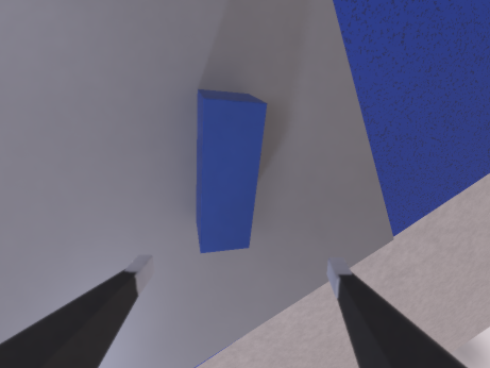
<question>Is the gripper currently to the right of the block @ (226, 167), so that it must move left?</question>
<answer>yes</answer>
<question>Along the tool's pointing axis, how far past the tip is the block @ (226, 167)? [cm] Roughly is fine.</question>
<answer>7cm</answer>
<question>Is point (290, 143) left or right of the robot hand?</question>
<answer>right</answer>
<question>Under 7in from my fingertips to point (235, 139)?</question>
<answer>yes</answer>
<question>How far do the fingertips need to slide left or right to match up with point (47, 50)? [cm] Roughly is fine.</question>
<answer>left by 12cm</answer>
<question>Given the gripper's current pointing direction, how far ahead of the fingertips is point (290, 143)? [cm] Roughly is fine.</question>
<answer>13cm</answer>
